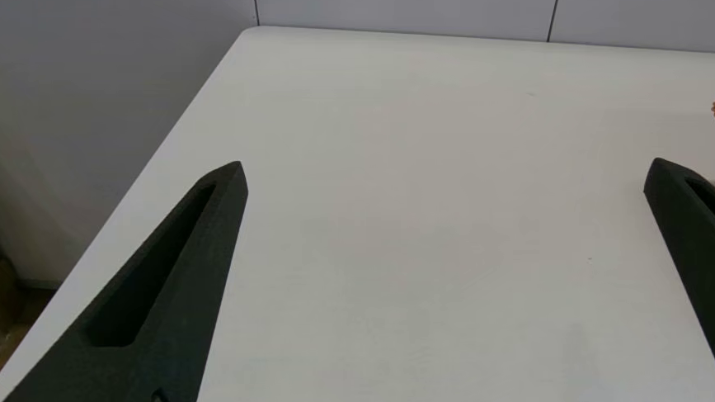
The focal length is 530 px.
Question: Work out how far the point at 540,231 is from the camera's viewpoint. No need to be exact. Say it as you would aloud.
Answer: Four hundred eighteen millimetres.

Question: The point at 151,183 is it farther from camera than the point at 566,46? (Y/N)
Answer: N.

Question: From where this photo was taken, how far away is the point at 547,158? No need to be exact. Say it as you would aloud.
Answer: Four hundred ninety-three millimetres.

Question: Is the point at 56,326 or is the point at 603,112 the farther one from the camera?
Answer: The point at 603,112.

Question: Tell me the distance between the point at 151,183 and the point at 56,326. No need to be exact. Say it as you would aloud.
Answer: One hundred forty-four millimetres.

